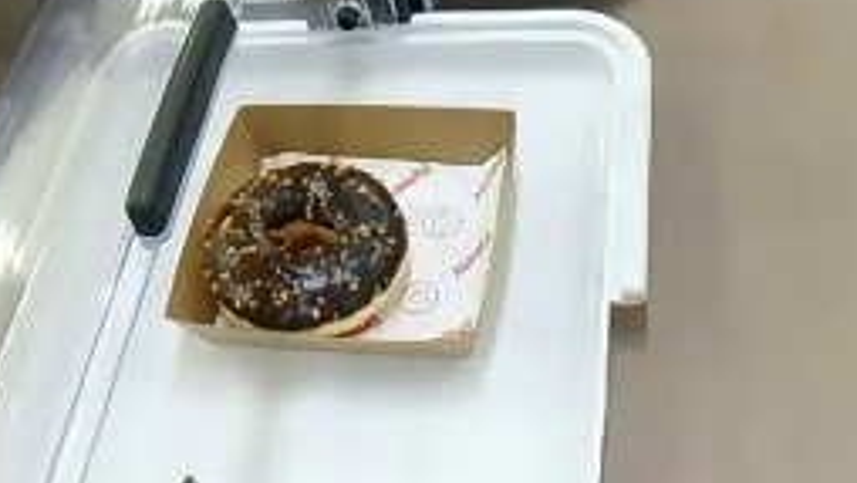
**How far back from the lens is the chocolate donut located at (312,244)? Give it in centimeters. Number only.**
55.0

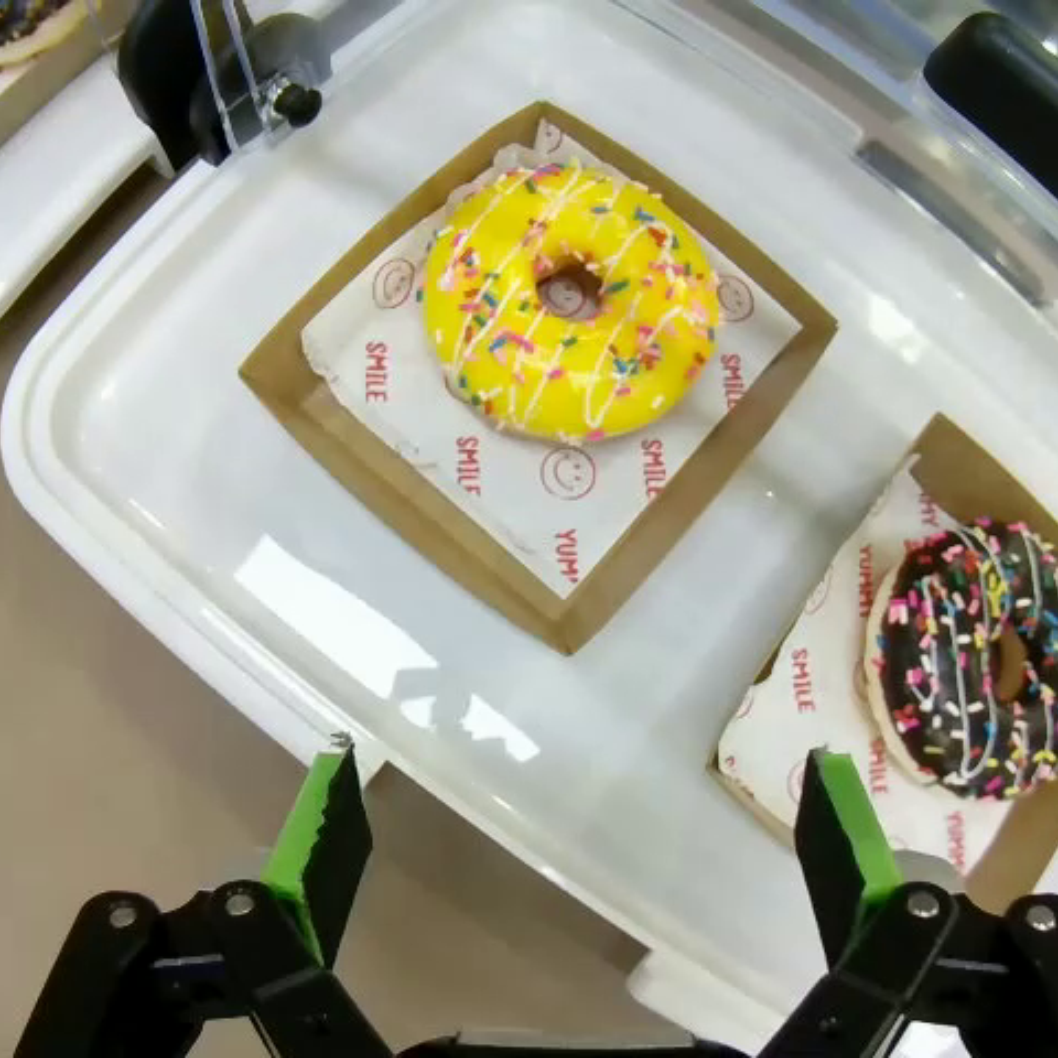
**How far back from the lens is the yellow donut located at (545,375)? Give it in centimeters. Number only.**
22.5

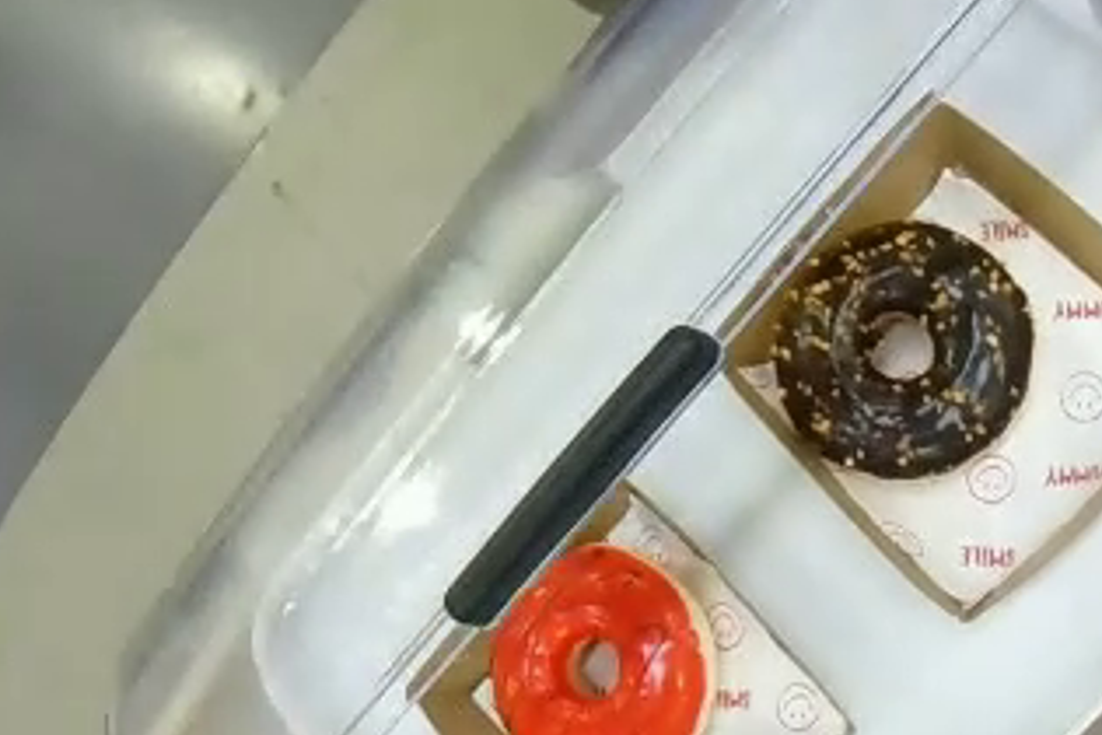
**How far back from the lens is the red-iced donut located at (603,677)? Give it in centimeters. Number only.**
48.9

